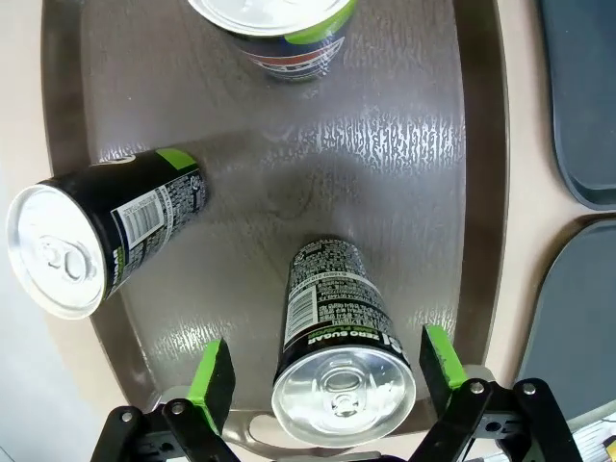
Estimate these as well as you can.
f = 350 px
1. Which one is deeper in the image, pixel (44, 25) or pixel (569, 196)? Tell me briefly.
Pixel (569, 196) sits farther back.
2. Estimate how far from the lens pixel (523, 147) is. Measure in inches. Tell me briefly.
Around 7.8 inches.
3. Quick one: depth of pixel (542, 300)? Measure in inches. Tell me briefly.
Estimated at 9.1 inches.
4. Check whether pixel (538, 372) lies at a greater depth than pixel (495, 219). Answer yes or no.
Yes
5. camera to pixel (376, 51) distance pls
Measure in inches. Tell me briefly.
About 7.1 inches from the camera.
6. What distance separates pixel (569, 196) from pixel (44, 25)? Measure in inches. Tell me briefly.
About 15.4 inches, straight-line.
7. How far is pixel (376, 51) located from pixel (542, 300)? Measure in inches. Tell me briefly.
About 8.7 inches.
